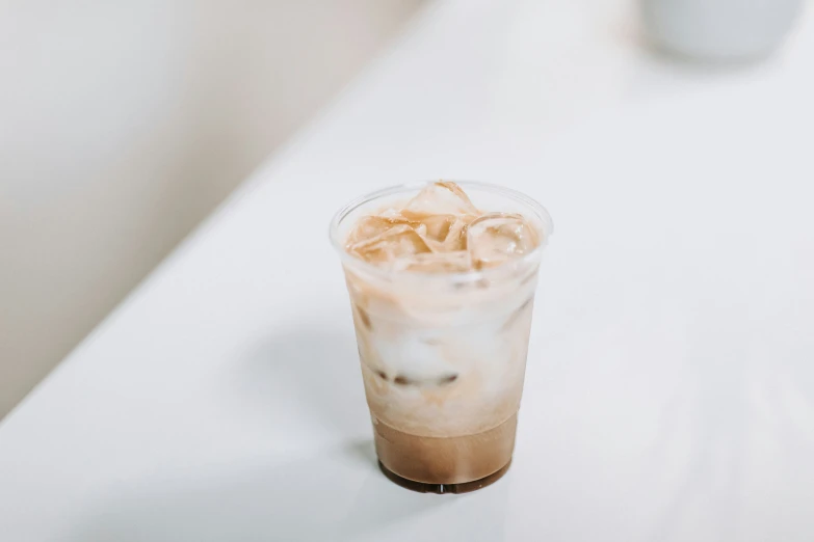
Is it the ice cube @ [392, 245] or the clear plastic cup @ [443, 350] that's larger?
The clear plastic cup

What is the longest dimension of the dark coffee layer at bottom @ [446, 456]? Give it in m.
About 0.055 metres

